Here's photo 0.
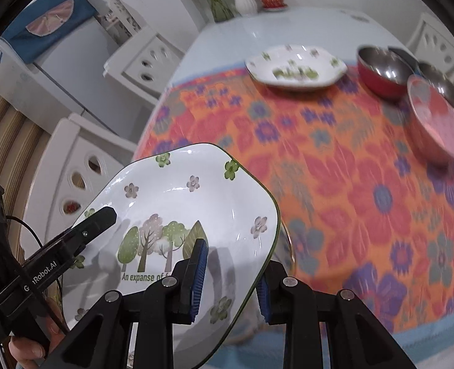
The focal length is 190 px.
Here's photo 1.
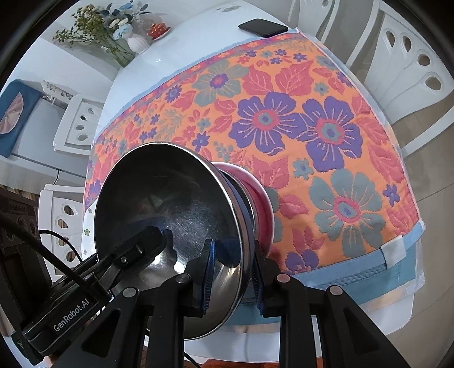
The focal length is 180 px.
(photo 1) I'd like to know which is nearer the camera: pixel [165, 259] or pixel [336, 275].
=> pixel [165, 259]
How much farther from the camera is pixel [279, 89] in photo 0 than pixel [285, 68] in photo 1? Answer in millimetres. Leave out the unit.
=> 74
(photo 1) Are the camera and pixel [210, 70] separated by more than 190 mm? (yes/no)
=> Yes
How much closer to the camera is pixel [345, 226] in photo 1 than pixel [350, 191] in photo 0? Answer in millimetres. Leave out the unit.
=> 32
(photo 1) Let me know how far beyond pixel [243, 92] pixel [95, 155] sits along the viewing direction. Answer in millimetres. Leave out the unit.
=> 186
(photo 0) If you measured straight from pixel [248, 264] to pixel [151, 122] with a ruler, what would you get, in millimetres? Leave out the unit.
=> 399
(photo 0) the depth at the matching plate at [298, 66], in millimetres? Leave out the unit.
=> 327
